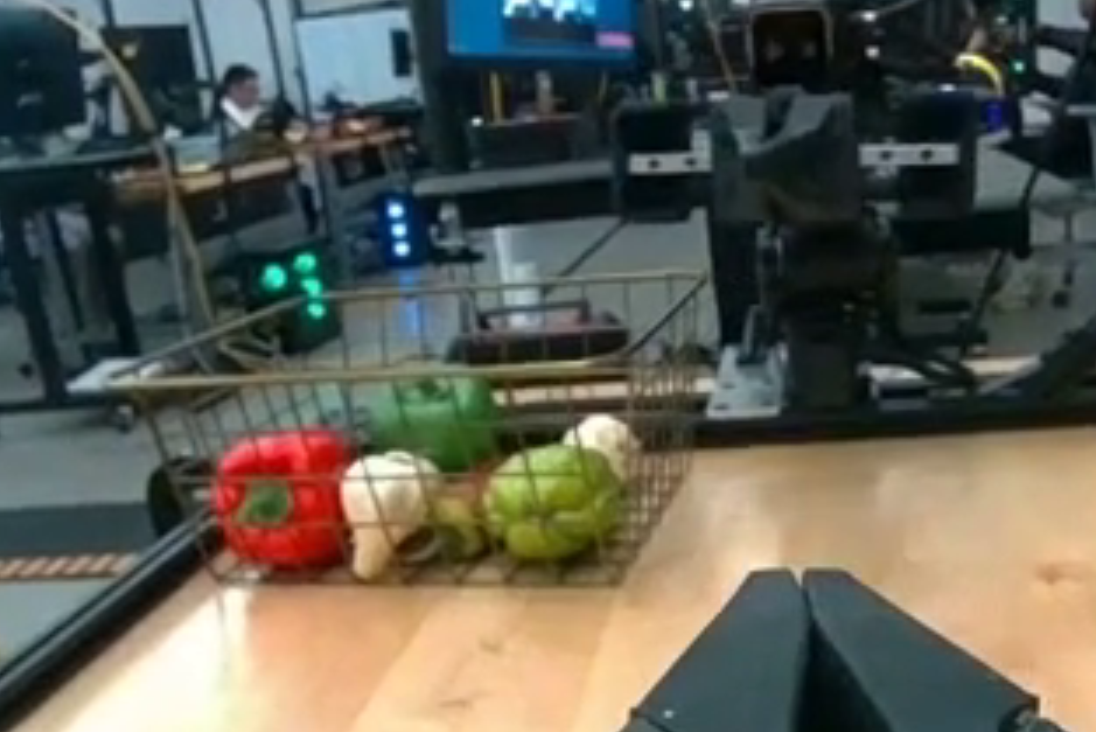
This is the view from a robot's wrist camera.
(1) After rotating the photo 90 degrees counterclockwise, is the red pepper at x=278, y=499 lower or higher than the green fruit at x=558, y=488?
Solution: lower
(2) Would the left arm have the shorter reach to the red pepper at x=278, y=499, if arms stood at the photo's left and right edges?
Solution: yes
